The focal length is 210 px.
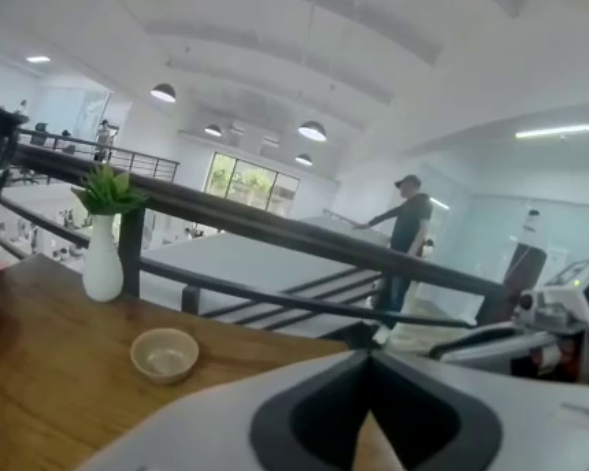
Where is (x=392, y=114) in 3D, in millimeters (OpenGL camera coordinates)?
(1685, 2347, -3304)

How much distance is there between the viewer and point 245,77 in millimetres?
4783

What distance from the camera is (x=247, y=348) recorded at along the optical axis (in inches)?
18.29

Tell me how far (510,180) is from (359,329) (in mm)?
3565

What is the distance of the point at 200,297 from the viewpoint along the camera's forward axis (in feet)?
7.411

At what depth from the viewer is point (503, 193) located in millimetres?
2330

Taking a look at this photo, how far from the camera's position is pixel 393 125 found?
306.3 centimetres

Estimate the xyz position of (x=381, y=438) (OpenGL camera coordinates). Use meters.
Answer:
(0.127, -0.374, -0.255)

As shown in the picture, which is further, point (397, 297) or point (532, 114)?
point (397, 297)

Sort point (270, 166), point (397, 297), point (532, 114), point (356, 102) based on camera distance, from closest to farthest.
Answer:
point (532, 114) < point (397, 297) < point (356, 102) < point (270, 166)

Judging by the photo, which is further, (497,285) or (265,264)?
(265,264)

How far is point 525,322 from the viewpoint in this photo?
0.359ft

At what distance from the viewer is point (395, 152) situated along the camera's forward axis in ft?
8.935

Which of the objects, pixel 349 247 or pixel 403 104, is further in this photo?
pixel 403 104

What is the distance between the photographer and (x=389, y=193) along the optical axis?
3.196 metres

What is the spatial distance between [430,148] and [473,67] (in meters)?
1.075

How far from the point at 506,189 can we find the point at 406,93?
250.7 cm

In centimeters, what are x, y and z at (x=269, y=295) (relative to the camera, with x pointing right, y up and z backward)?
(-8.0, -17.6, -62.5)

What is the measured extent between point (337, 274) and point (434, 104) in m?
2.411

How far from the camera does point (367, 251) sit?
1.933 ft

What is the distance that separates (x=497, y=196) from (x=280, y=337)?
414.5 centimetres

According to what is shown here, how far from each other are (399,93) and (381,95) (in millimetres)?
399

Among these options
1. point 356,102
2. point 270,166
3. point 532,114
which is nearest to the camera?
point 532,114
